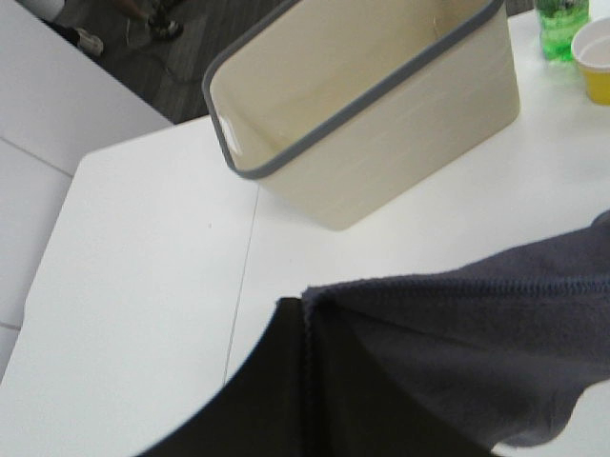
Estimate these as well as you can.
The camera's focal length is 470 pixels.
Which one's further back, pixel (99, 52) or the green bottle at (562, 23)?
Pixel (99, 52).

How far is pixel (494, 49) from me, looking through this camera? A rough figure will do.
42 cm.

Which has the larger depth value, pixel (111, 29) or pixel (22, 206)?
Pixel (111, 29).

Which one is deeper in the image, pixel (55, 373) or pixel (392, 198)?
Pixel (55, 373).

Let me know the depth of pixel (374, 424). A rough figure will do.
7 cm.

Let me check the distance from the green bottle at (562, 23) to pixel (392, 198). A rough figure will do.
26 cm.

